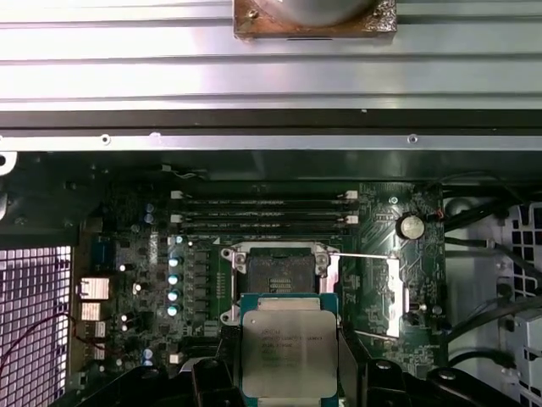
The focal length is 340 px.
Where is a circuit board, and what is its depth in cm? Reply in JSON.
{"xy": [168, 241], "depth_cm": 29.5}
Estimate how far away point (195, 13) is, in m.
0.330
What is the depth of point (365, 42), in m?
0.325
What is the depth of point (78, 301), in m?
0.265
